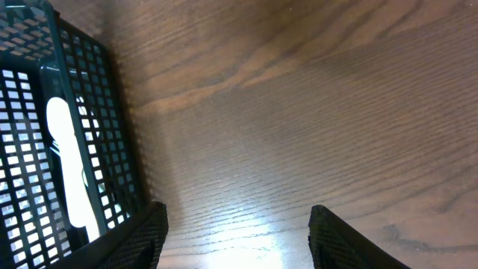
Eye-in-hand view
Q1. How much further along its pointing direction must the tool tip go to reach the level of the basket located at (x=50, y=62)?
A1. Around 23.1 cm.

Q2. Right or left: which way to slide the gripper toward the basket located at (x=50, y=62)?
A2. Left.

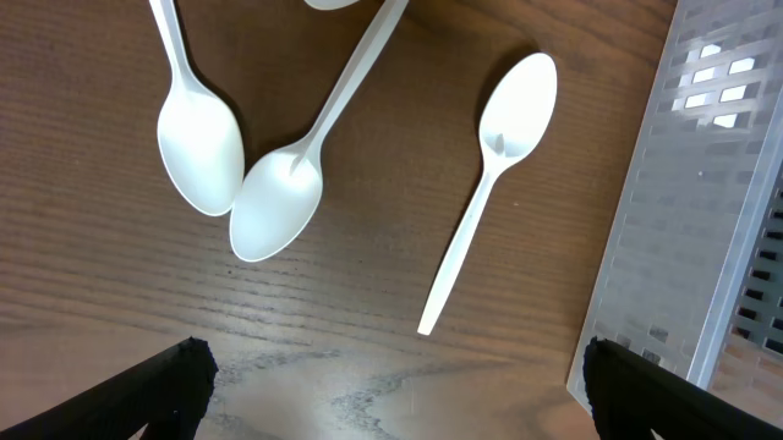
Q3. How much further along its pointing direction must the tool tip go to reach the level of the white spoon located at (x=520, y=105)?
A3. Around 15.3 cm.

Q4. Right or left: which way to slide the gripper toward the white spoon located at (x=520, y=105)?
A4. Right.

